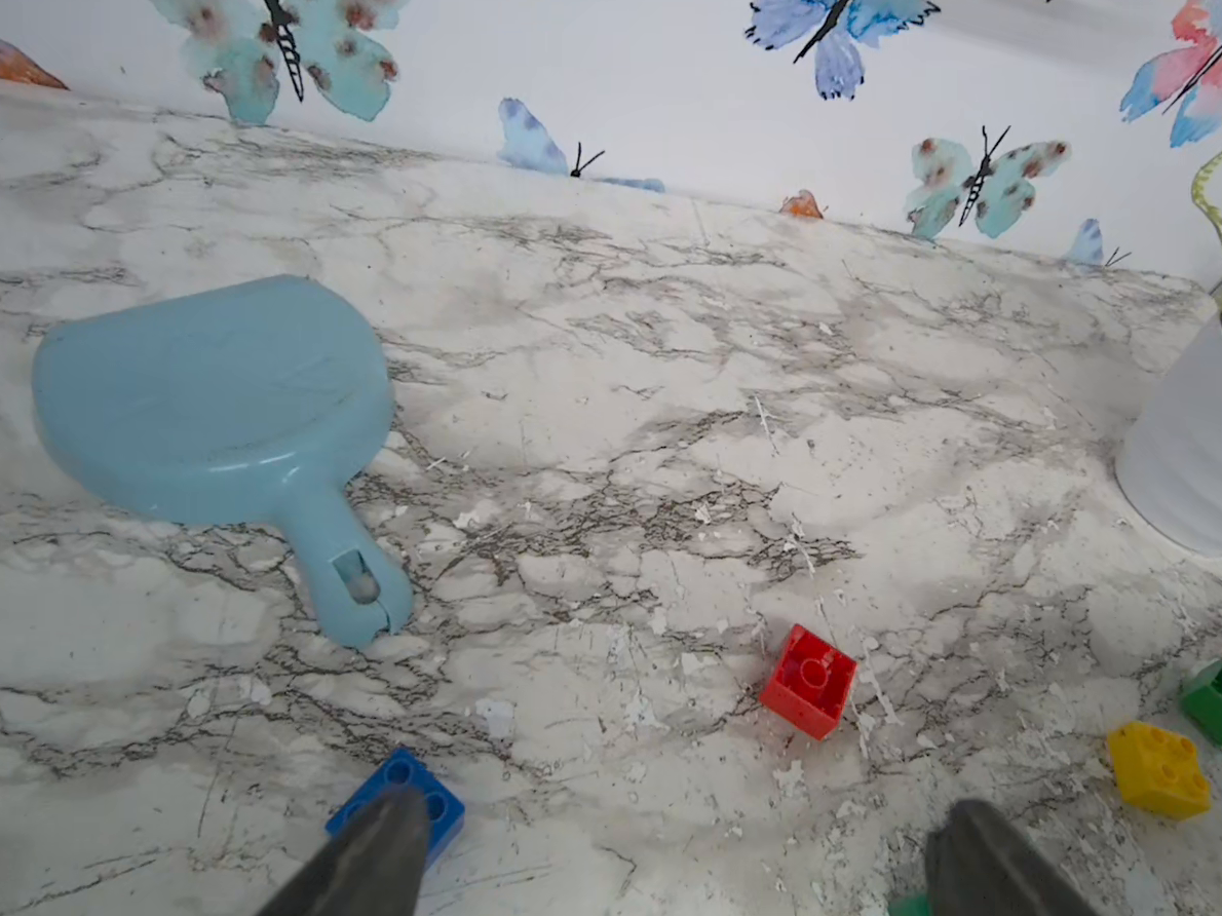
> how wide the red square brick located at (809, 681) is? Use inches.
Just about 1.3 inches.
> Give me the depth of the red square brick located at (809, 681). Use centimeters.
Its depth is about 30.5 centimeters.
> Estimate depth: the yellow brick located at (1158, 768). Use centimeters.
31.7 centimeters, roughly.
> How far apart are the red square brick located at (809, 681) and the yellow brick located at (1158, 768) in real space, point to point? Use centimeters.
16.8 centimeters or so.
